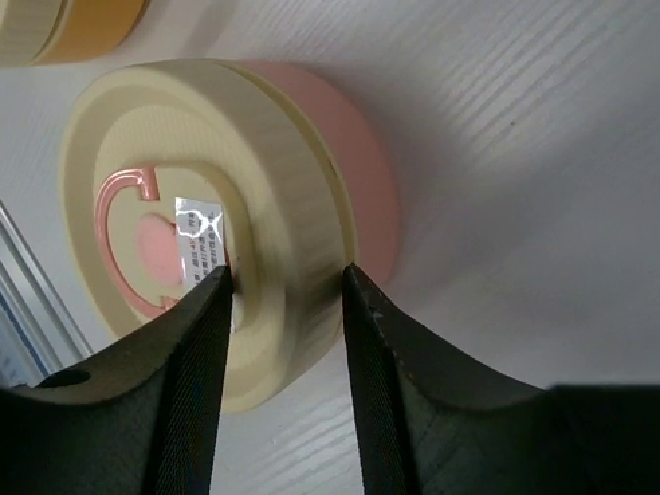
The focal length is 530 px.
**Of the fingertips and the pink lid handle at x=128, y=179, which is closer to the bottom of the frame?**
the fingertips

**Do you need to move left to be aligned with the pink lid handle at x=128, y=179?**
yep

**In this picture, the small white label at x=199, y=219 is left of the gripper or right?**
left

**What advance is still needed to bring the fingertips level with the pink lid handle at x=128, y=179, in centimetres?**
3.2

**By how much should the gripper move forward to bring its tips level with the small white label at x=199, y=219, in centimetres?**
1.1

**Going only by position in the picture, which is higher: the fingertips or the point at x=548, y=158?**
the point at x=548, y=158

